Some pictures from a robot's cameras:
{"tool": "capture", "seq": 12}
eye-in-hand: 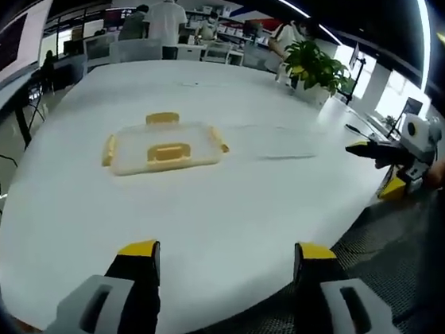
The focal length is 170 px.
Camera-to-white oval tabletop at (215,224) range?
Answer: Approximately 184 mm.
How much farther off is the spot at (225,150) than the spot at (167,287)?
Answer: Approximately 161 mm.
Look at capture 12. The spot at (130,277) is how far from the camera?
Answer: Approximately 61 mm.
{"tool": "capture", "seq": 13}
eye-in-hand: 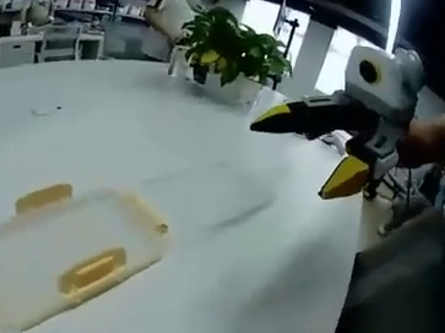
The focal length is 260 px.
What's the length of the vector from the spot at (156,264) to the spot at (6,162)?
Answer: Approximately 251 mm.
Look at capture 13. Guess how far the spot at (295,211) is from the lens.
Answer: Approximately 417 mm.
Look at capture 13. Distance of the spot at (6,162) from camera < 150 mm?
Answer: No.
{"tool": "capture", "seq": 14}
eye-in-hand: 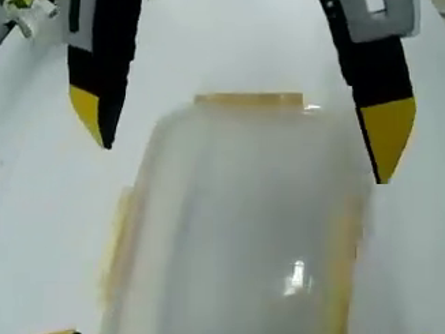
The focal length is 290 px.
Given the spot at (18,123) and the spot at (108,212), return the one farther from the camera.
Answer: The spot at (18,123).
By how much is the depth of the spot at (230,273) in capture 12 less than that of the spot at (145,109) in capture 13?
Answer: 431 mm.
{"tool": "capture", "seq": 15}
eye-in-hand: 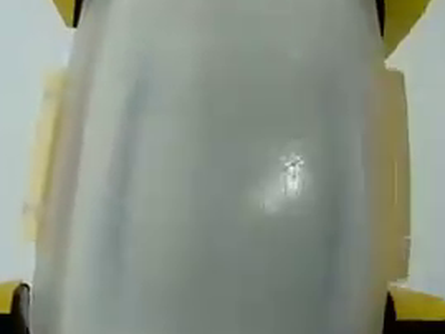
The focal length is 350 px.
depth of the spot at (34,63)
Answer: Approximately 197 mm.
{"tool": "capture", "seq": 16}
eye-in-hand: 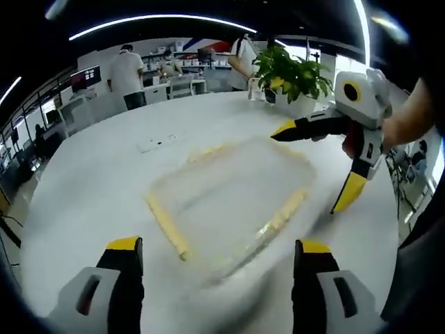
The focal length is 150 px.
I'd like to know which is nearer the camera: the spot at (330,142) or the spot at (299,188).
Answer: The spot at (299,188).
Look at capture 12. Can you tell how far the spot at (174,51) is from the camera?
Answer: Approximately 2076 mm.
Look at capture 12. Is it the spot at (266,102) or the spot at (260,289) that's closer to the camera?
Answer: The spot at (260,289).
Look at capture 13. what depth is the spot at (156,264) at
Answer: Approximately 221 mm.
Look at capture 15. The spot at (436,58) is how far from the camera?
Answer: Approximately 166 mm.
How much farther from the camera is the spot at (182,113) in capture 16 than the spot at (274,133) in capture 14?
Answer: 325 mm.
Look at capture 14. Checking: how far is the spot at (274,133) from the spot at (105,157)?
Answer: Approximately 160 mm.
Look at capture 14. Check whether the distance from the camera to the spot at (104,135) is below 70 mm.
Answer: No.
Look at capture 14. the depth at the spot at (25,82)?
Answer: Approximately 445 mm.
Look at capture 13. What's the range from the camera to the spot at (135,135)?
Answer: Approximately 439 mm.
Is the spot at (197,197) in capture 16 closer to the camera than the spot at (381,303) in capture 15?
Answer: No.
